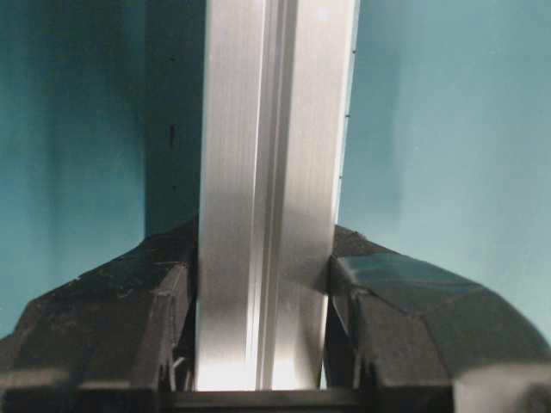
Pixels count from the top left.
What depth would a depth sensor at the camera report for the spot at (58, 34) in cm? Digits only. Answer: 16.3
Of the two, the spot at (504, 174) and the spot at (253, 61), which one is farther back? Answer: spot at (504, 174)
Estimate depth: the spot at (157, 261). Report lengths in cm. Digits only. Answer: 10.7
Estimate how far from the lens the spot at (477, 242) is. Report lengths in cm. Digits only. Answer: 18.3
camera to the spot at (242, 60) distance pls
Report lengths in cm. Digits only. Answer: 11.1
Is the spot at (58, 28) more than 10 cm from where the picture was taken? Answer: Yes
